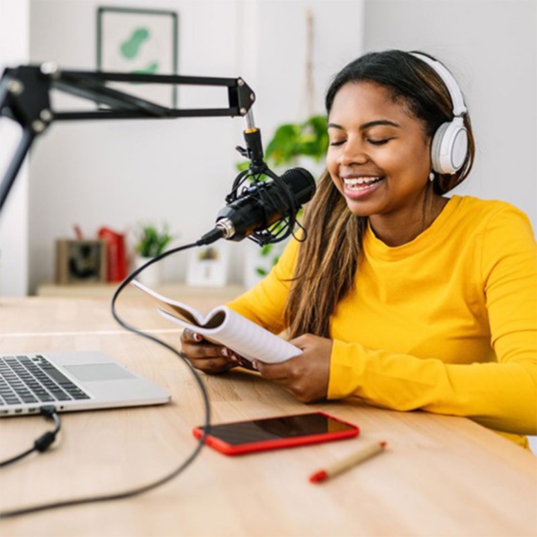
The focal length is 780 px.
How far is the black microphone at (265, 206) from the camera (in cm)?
102.7
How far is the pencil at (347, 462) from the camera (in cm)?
85.0
